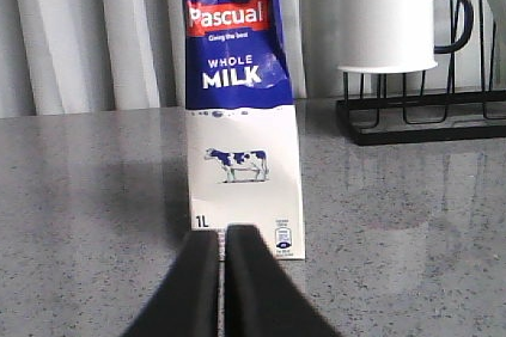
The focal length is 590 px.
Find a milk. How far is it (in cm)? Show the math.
Pixel: (238, 99)
Edge pixels: (186, 108), (295, 101)
Size in the image = sqrt((295 - 186)^2 + (108 - 101)^2) = 109 px
Real size: about 6.7 cm
Distance = focal length * real size / size in the image = 590 * 6.7 / 109 = 36.3 cm
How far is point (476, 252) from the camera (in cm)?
38.6
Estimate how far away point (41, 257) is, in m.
0.414
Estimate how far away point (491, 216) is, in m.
0.433
